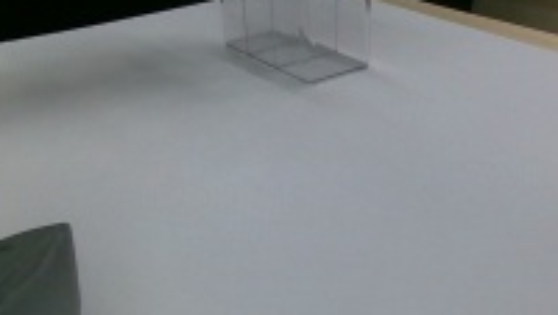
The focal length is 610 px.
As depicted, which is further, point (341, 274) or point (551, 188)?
point (551, 188)

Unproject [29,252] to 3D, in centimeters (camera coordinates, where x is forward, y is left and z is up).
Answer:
(8.1, 3.3, -1.3)

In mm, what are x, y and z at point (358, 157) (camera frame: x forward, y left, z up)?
(336, -44, 0)

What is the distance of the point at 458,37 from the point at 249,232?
30.4 cm

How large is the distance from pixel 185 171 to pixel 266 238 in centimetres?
8.4

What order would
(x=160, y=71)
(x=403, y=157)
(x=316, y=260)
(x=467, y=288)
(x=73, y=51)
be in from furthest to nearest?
(x=73, y=51) > (x=160, y=71) > (x=403, y=157) > (x=316, y=260) > (x=467, y=288)

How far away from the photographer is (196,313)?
236 mm

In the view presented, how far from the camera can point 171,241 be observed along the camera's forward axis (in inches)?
11.06

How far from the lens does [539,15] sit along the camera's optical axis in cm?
161.5

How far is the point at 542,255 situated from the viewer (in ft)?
0.812

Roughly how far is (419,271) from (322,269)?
41mm

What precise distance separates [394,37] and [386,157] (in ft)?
0.688

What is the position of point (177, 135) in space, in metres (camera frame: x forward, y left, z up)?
(0.382, 0.063, 0.013)

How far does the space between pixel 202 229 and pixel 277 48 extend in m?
0.201

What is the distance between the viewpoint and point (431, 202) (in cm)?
29.0

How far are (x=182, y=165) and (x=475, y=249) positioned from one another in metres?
0.168

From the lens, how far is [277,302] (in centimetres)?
23.7

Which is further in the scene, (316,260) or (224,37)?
(224,37)

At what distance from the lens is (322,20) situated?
432 mm

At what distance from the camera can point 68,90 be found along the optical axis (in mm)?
465

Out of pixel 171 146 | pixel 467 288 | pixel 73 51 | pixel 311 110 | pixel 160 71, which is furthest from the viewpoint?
pixel 73 51

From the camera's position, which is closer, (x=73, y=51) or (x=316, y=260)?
(x=316, y=260)

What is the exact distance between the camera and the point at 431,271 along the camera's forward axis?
0.805ft
